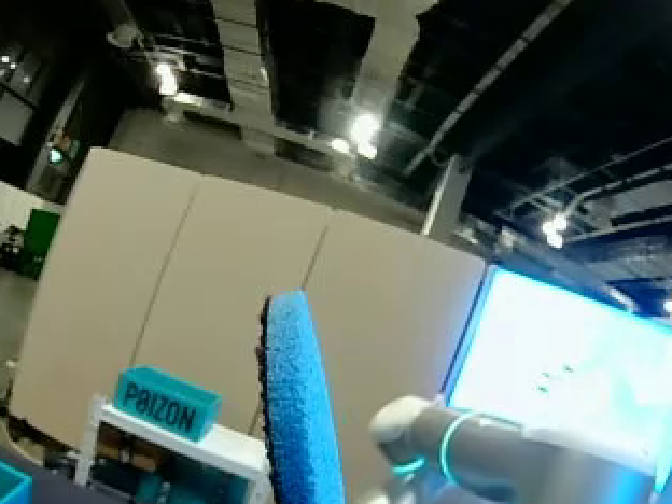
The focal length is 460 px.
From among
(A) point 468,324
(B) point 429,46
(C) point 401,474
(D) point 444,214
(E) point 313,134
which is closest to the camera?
(C) point 401,474

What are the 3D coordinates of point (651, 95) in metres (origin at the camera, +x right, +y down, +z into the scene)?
(3.076, -1.801, 3.615)

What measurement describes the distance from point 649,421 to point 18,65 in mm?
8133

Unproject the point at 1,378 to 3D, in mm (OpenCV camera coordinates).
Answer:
(-2764, 841, 2904)

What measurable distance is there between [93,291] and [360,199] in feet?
17.925

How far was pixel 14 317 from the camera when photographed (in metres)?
4.507

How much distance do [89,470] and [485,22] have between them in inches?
190.37

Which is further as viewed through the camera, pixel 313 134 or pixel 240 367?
pixel 313 134

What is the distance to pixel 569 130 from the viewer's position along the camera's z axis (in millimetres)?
4790

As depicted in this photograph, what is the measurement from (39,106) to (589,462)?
827.3cm

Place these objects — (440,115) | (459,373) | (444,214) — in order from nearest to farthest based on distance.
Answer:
(459,373) < (440,115) < (444,214)

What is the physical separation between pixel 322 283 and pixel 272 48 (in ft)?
15.340

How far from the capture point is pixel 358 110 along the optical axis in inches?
236.31

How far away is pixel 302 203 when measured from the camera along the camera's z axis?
234.1 centimetres

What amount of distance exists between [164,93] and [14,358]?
5.353m

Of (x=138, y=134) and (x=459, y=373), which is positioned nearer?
(x=459, y=373)

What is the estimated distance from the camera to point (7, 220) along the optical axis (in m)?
6.106

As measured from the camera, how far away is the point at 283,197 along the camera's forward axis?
236.1 cm

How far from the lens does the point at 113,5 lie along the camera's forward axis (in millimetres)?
5410

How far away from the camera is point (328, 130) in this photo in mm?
7175

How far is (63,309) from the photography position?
91.20 inches

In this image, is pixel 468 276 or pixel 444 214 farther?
pixel 444 214

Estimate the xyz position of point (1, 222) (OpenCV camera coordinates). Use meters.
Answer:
(-5.383, -0.844, 5.998)
